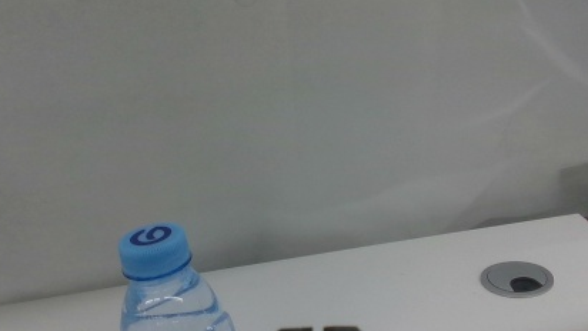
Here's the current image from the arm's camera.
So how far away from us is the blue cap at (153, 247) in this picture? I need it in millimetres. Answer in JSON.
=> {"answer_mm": 275}
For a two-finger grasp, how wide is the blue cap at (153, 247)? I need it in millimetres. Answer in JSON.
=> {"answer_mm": 30}
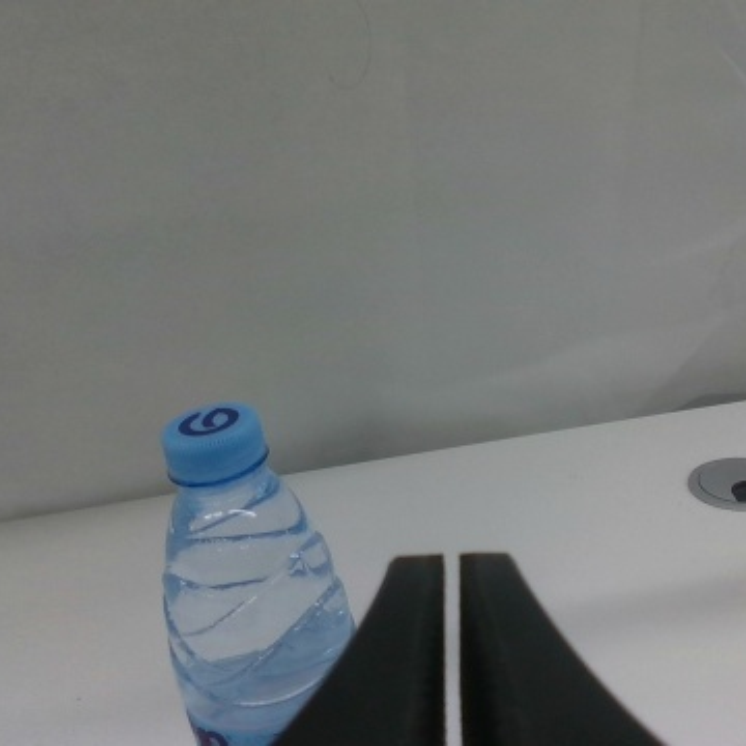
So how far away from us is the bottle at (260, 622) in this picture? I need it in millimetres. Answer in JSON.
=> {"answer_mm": 289}
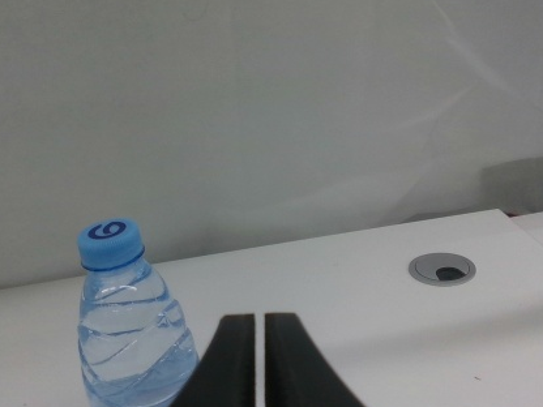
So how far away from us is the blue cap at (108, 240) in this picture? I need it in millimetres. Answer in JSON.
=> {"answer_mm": 275}
